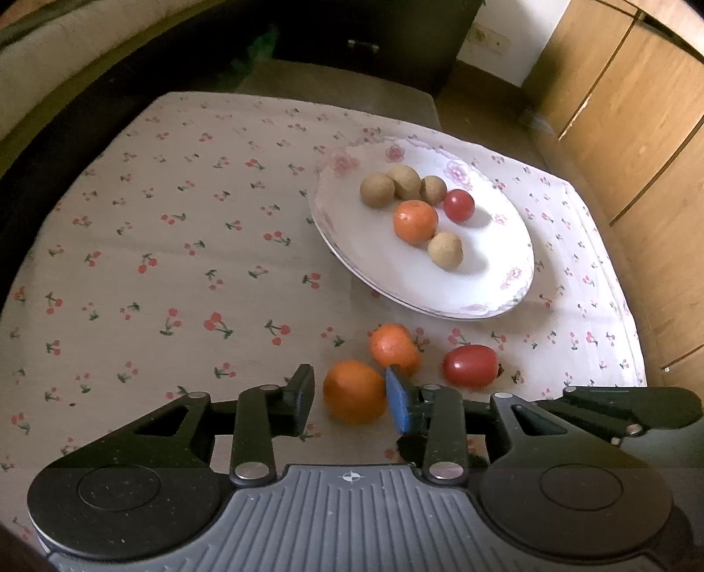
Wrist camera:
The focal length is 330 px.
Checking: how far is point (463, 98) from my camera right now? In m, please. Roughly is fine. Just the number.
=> 1.07
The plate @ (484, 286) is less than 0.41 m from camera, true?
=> Yes
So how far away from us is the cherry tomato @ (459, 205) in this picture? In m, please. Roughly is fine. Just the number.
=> 0.25
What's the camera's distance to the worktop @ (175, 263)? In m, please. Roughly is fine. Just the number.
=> 0.19
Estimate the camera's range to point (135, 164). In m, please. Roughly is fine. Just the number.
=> 0.23
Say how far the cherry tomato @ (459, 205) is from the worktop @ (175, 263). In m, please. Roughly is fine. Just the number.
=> 0.22
